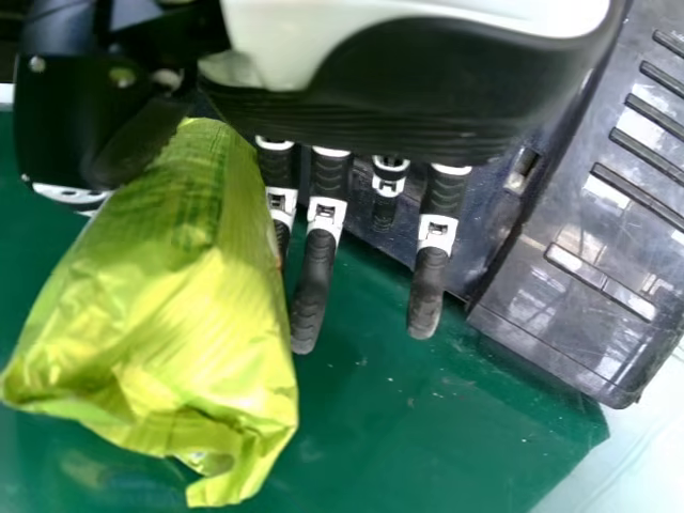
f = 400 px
The direct distance between the surface at (632, 66) and the surface at (602, 224) works out to 7.8 centimeters.
The surface at (651, 252) lies at a distance from the surface at (612, 218) of about 2.7 centimeters.
Seen from the camera, the surface at (651, 252) lies at a depth of 16.6 centimeters.
The distance between the lens and the surface at (553, 249) is 18.0 centimeters.
